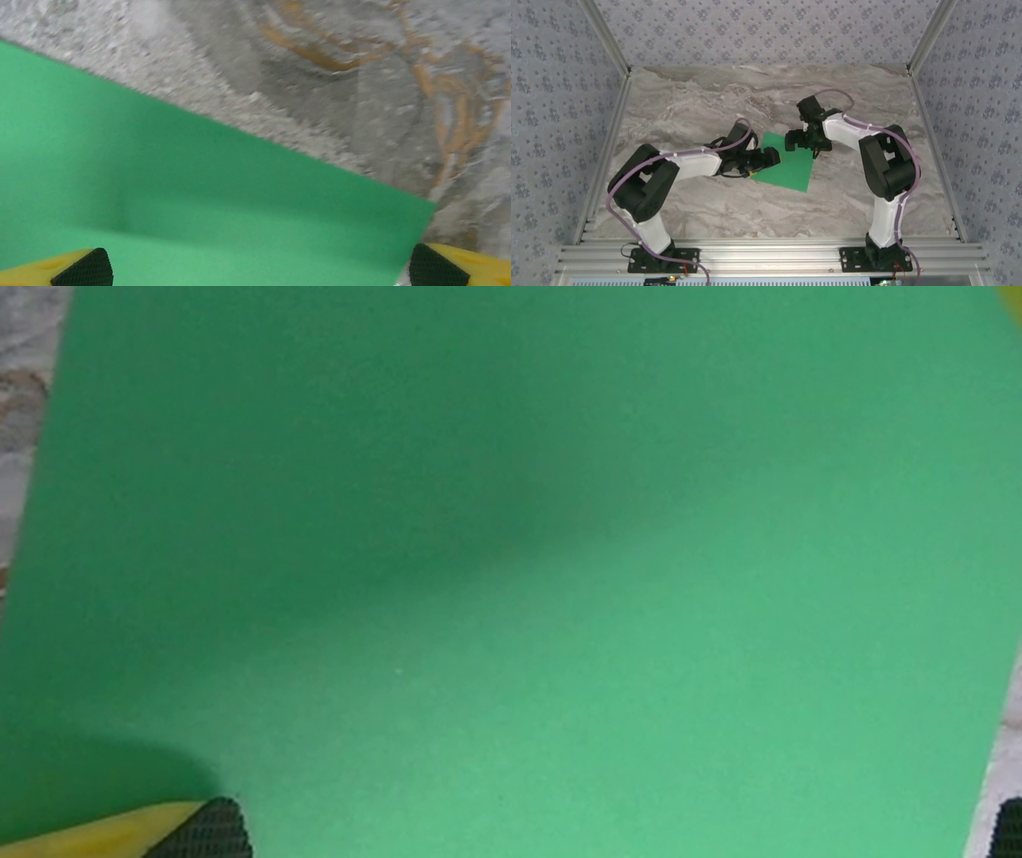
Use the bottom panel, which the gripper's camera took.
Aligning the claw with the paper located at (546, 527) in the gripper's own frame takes 9 mm left and 20 mm up.
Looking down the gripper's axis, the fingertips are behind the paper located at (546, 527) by 32 mm.
